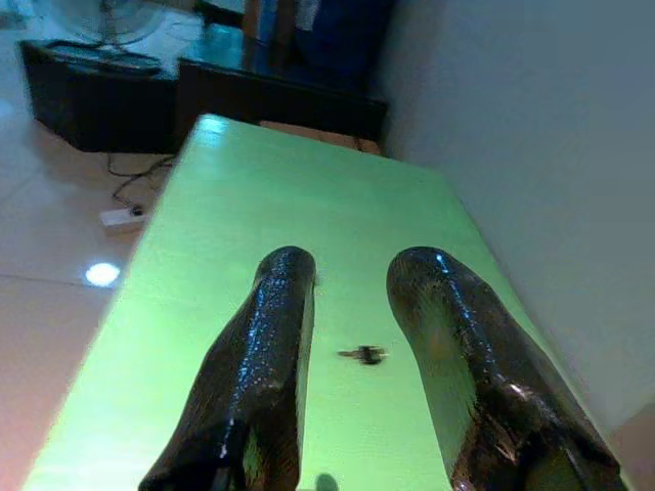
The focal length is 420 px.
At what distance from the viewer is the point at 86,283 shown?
989mm

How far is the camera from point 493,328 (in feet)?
0.221

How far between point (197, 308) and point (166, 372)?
0.068 metres

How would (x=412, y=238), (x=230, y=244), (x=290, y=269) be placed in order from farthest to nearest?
(x=412, y=238)
(x=230, y=244)
(x=290, y=269)

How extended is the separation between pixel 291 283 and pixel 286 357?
0.021 meters

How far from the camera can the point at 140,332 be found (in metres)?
0.333

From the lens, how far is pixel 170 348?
12.96 inches

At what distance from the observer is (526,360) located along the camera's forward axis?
62 millimetres

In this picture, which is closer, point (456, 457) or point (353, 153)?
point (456, 457)

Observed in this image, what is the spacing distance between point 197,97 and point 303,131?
0.255 m

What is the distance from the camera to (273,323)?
0.069 metres

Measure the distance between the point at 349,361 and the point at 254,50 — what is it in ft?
3.186

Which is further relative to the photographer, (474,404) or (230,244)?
(230,244)

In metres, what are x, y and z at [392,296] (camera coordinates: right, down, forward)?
(0.016, 0.013, 0.101)

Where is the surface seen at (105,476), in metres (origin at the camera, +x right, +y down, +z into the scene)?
(-0.134, 0.141, 0.250)

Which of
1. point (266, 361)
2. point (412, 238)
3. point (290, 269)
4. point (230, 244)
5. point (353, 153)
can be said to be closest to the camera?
point (266, 361)

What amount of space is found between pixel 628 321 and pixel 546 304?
9.9 centimetres

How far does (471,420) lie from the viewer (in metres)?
0.064

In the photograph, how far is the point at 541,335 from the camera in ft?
1.562

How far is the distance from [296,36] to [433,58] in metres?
0.479

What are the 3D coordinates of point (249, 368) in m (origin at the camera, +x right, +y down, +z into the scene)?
(-0.011, 0.019, 0.061)

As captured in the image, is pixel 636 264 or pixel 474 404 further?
pixel 636 264

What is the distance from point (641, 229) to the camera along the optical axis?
382 mm
